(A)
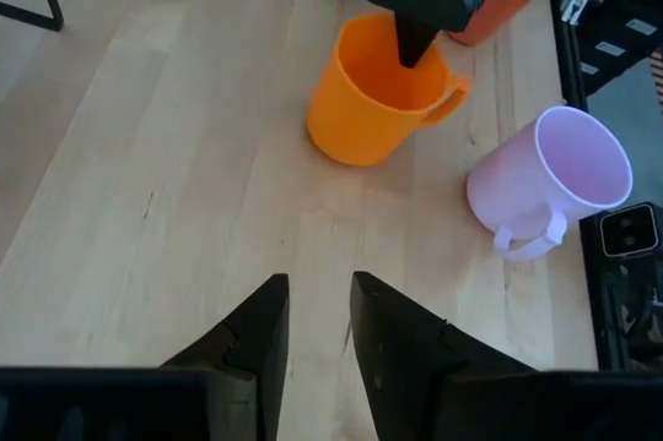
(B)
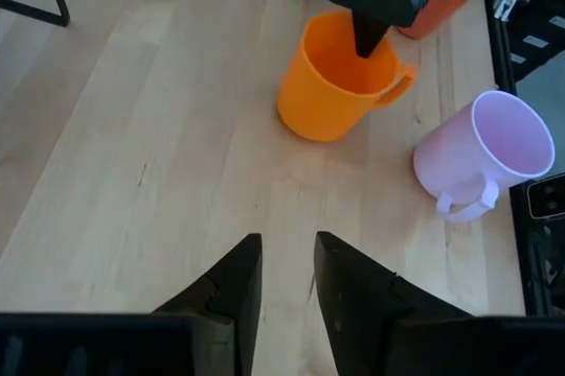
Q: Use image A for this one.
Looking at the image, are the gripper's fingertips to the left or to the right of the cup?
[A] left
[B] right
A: [A] left
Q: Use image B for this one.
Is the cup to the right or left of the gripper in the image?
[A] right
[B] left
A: [A] right
